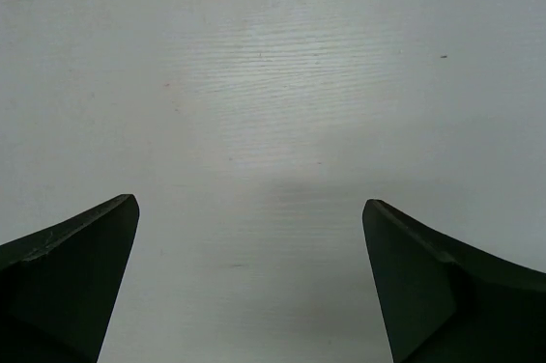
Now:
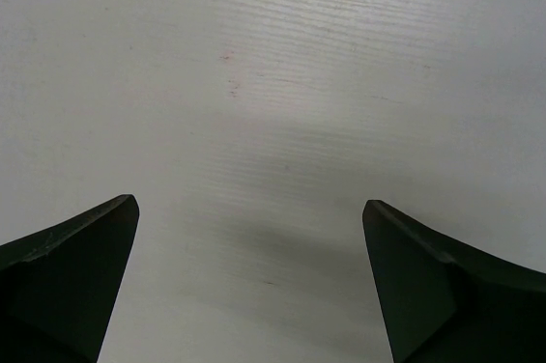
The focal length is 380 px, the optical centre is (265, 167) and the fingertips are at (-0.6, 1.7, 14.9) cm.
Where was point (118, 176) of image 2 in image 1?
[87, 185]
